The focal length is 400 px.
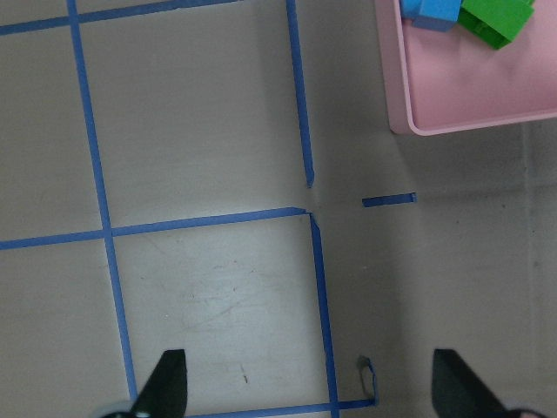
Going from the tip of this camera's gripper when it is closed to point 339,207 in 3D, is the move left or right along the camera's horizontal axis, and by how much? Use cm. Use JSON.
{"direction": "right", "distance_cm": 5.4}

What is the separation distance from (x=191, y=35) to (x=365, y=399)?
0.46 meters

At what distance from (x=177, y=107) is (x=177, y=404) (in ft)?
1.22

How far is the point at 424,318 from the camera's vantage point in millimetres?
467

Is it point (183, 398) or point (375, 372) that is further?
point (375, 372)

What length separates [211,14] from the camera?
0.44 meters

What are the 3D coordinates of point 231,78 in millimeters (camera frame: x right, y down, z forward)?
(-55, -146, 446)

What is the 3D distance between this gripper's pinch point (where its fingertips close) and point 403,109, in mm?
277

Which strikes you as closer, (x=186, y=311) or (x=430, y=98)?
(x=430, y=98)

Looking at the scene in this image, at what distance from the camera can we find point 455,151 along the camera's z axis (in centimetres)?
44.6

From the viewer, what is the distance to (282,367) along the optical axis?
47.8 centimetres

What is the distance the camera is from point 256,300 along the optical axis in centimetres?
47.1

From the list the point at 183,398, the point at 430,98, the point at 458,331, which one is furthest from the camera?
the point at 458,331

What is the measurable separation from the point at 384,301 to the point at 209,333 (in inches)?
8.19

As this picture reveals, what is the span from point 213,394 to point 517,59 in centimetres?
51.1

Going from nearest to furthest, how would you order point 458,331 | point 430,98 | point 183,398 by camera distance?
point 183,398
point 430,98
point 458,331

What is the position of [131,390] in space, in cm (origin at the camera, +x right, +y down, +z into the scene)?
(-17.9, 21.7, 48.6)

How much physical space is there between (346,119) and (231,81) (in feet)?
0.44

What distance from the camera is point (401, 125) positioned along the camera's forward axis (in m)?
0.39

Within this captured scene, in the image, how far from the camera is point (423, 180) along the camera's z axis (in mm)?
451

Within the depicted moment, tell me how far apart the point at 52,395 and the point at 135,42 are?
0.43 metres

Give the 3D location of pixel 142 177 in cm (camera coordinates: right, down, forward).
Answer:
(-15.8, -3.8, 46.0)

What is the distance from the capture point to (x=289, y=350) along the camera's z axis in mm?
476

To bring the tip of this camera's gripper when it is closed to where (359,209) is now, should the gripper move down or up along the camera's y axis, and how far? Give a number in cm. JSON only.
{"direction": "up", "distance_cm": 5.9}

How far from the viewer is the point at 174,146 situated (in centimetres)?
45.5

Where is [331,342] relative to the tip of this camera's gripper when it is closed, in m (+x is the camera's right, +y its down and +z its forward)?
(0.047, 0.097, 0.313)

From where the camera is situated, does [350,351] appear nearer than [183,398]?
No
